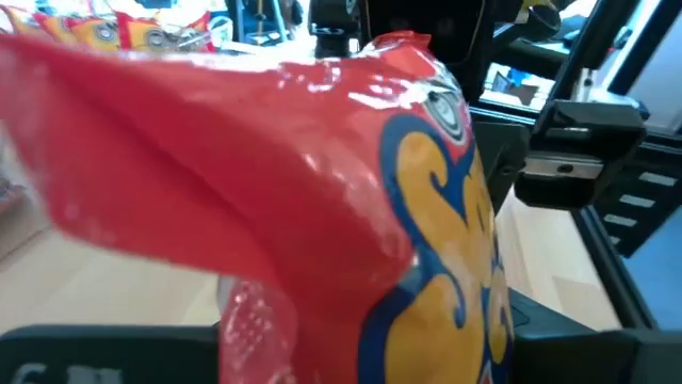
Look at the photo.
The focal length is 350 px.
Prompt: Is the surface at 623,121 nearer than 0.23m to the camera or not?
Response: Yes

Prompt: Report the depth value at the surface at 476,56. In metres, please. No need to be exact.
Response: 0.14m

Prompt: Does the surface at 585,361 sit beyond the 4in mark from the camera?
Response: No

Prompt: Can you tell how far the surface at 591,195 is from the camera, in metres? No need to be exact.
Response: 0.16m

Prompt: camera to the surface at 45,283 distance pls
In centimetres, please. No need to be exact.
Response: 26cm

